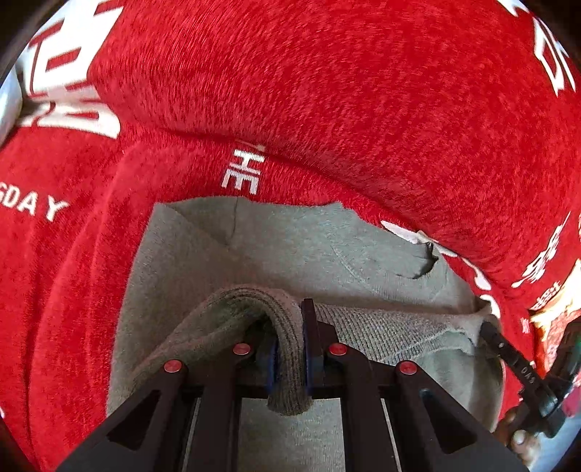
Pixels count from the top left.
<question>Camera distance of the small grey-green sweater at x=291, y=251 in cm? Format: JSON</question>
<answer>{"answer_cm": 16.9}</answer>
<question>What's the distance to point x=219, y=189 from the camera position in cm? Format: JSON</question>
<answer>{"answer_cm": 18.7}</answer>
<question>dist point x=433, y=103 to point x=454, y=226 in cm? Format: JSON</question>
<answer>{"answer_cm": 15.1}</answer>
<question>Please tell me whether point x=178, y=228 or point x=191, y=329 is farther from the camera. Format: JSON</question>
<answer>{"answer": "point x=178, y=228"}</answer>
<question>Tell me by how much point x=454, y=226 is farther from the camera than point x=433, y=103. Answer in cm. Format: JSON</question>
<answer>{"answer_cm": 9.6}</answer>
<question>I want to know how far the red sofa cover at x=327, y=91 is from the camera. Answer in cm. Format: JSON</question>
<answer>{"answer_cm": 11.9}</answer>
